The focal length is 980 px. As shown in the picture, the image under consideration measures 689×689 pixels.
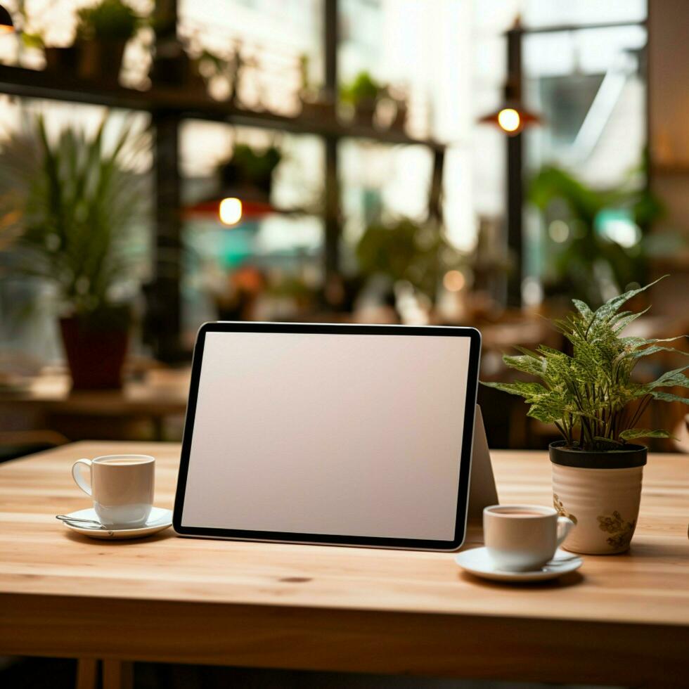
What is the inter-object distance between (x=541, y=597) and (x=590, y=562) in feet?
0.49

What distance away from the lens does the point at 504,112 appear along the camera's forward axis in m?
4.01

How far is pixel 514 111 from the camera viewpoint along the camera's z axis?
158 inches

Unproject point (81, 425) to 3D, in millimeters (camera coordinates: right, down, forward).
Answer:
(-933, 286, 3490)

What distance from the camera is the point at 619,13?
8.10m

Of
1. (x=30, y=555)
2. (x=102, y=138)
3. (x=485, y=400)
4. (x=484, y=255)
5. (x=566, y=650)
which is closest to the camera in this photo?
(x=566, y=650)

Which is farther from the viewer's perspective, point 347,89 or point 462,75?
point 462,75

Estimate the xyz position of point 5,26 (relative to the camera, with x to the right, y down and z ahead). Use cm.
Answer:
(-76, -71, 220)

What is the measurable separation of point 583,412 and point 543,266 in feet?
24.2

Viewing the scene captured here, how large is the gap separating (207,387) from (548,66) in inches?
304

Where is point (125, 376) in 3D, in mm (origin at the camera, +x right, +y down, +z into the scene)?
(-829, 121, 3715)

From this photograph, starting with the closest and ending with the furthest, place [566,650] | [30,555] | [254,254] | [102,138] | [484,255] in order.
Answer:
[566,650], [30,555], [102,138], [254,254], [484,255]

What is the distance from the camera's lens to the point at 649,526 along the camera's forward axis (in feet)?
4.15

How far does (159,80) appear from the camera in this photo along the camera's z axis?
4406 millimetres

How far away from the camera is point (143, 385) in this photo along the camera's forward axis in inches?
146

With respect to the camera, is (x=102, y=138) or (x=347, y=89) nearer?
(x=102, y=138)

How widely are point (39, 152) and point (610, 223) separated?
5.47 metres

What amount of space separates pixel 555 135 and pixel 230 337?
24.4 ft

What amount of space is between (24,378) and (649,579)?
10.7 feet

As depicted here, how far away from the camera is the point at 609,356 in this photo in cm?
113

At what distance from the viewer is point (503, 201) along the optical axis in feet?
27.3

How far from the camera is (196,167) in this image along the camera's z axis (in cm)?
520
